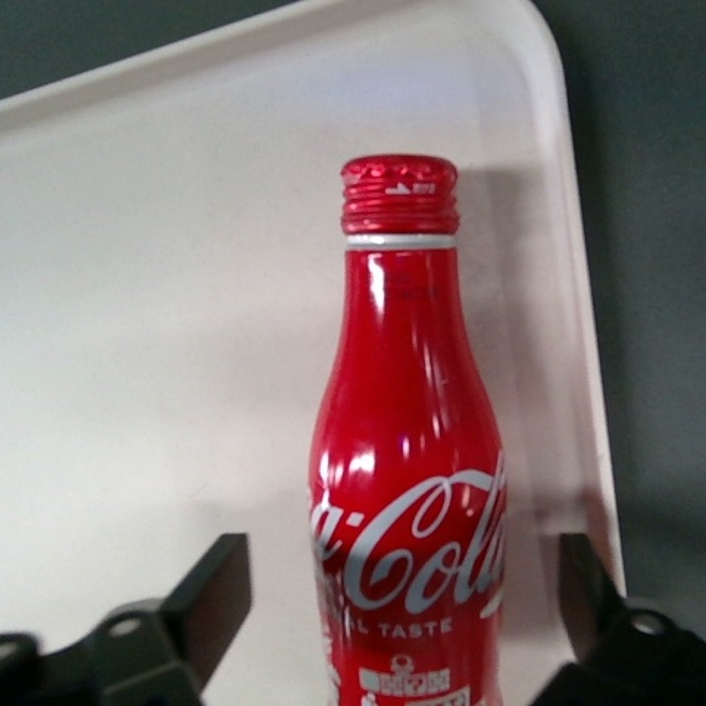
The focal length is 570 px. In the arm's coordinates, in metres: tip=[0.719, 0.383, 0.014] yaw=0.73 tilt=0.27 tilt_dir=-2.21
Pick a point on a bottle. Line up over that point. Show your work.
Bottle: pixel (405, 502)
Spot straight below the gripper: (397, 548)
Gap right in the image ~ 0.008 m
Gap up in the image ~ 0.021 m
Image right, in the arm's axes = (cos(yaw), sin(yaw)) = (cos(0.73), sin(0.73)) = (0.745, 0.667)
Image up, in the arm's axes = (-sin(yaw), cos(yaw)) = (-0.667, 0.745)
Move = gap right * image right + gap up * image up = 0.008 * (0.745, 0.667) + 0.021 * (-0.667, 0.745) = (-0.008, 0.021) m
Target = tip + move = (0.719, 0.383) + (-0.008, 0.021) = (0.711, 0.404) m
Distance to move = sqrt((-0.008)**2 + 0.021**2) = 0.022 m
Lined up before the move (within 0.02 m)? 0.022 >= 0.02, so no
